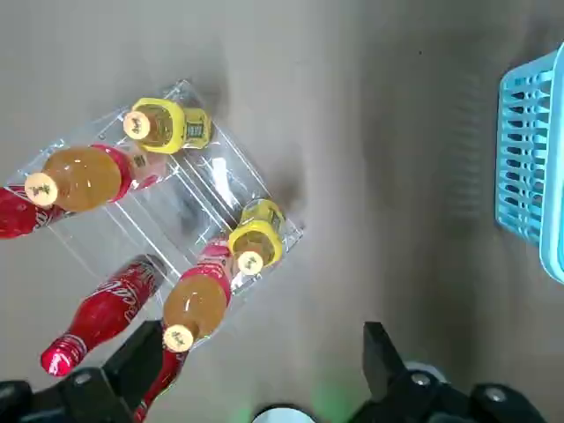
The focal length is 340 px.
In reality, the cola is 48 millimeters wide.
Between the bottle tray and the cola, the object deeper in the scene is the bottle tray.
